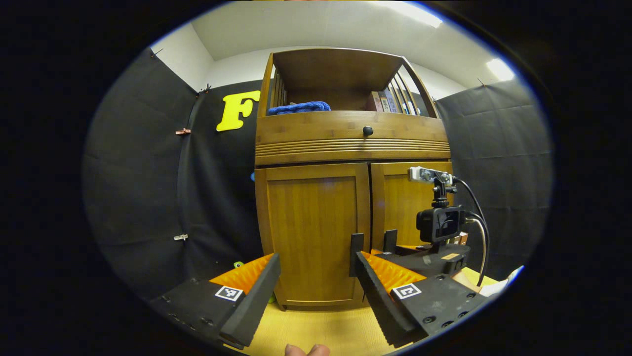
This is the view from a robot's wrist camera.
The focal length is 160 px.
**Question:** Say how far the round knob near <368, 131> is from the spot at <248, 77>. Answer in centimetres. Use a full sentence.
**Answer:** The distance from the round knob near <368, 131> to the spot at <248, 77> is 110.4cm.

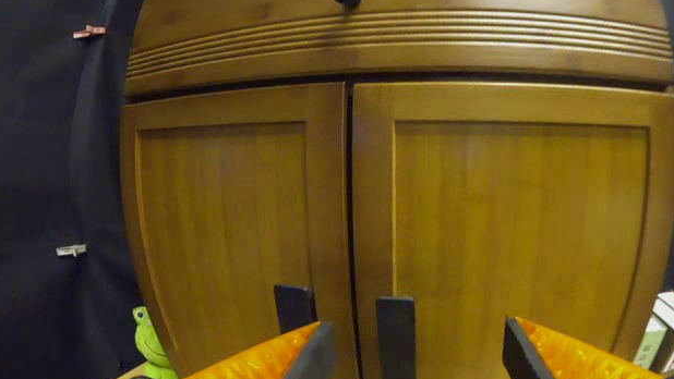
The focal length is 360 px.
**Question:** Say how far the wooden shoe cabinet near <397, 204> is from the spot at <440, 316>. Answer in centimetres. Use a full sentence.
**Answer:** The distance from the wooden shoe cabinet near <397, 204> to the spot at <440, 316> is 11.7cm.

